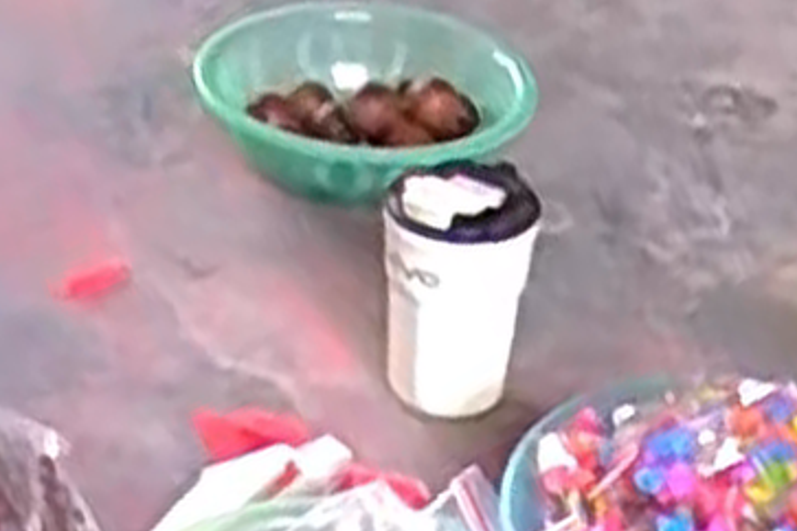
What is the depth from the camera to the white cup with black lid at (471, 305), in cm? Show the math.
Opposite edges: (462, 160), (462, 418)
Physical span parallel to the image plane ≈ 15.2 cm
Span in pixels = 418 − 160 = 258 px
Focal length ≈ 1760 px
Depth = focal length × physical span / span in pixels = 1760 × 15.2 / 258 = 103.7 cm
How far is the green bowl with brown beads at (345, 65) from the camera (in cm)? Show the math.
Opposite edges: (196, 96), (537, 96)
Physical span parallel to the image plane ≈ 24.4 cm
Span in pixels = 537 − 196 = 341 px
Depth = focal length × physical span / span in pixels = 1760 × 24.4 / 341 = 125.9 cm
